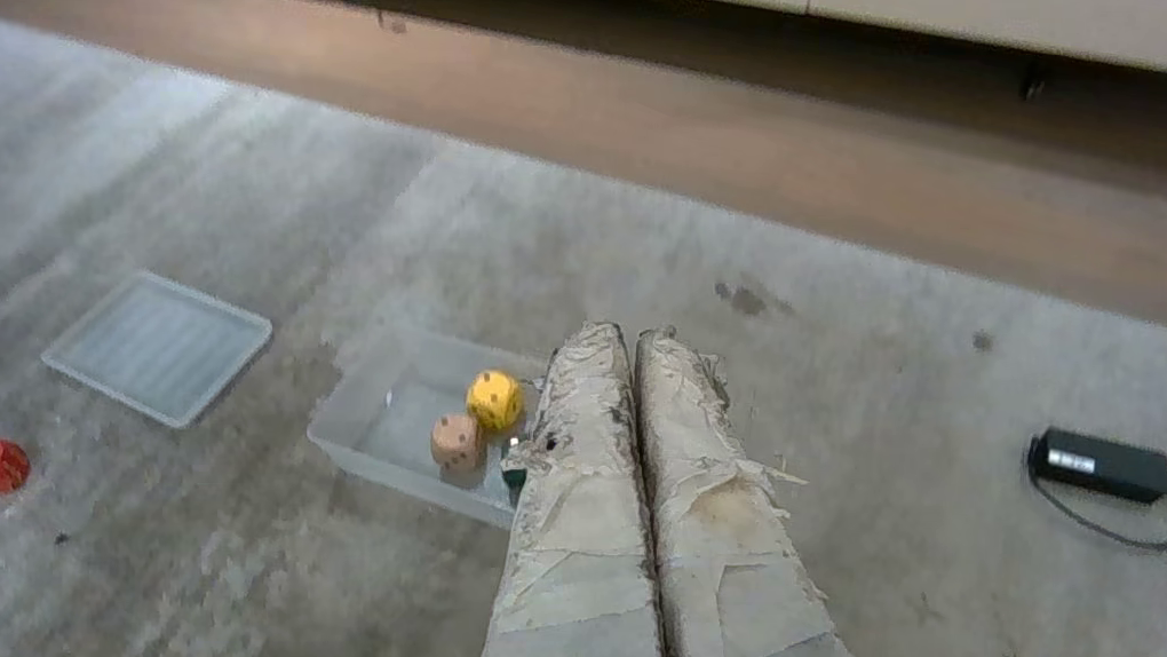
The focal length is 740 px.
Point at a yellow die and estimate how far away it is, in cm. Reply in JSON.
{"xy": [494, 395], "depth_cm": 82.0}
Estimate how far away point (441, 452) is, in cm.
79.7
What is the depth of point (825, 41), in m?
1.273
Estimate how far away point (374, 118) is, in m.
1.265
